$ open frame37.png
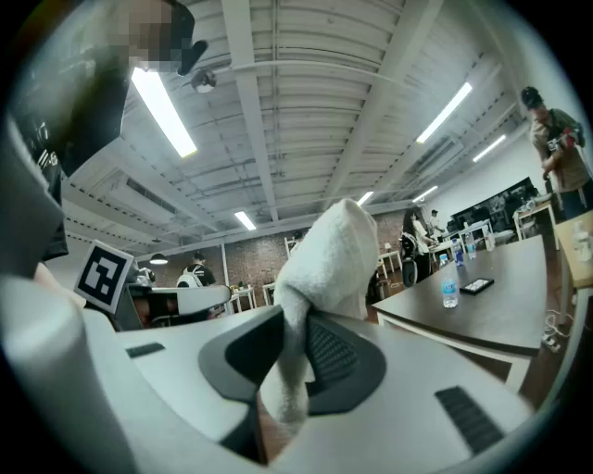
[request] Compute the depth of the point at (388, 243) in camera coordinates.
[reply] 484cm
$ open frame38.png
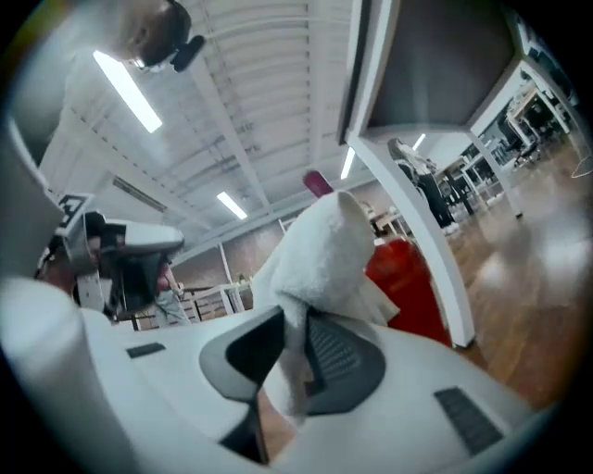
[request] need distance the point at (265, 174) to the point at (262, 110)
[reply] 164cm
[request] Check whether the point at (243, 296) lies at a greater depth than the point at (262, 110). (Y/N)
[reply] Y
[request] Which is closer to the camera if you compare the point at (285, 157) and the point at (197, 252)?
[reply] the point at (285, 157)
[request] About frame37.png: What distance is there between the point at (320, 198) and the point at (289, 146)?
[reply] 239cm
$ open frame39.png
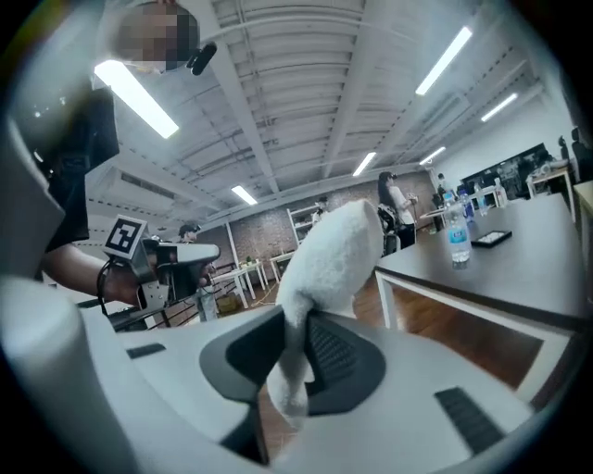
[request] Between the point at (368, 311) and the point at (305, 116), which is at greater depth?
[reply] the point at (305, 116)
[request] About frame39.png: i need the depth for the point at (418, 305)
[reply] 109cm
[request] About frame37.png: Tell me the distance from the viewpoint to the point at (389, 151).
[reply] 257cm
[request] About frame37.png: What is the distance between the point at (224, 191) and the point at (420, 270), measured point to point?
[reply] 404cm
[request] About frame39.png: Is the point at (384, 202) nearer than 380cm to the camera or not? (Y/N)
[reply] Y
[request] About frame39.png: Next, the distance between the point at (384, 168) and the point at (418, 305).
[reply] 501cm
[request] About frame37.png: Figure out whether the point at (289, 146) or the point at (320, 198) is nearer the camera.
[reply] the point at (289, 146)
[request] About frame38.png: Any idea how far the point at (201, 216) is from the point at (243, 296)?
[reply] 268cm
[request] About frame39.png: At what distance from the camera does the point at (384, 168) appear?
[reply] 435cm
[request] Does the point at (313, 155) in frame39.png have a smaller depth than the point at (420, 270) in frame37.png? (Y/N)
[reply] N
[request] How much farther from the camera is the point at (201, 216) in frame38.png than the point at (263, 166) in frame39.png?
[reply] 89cm
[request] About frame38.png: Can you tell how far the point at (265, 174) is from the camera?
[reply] 343cm
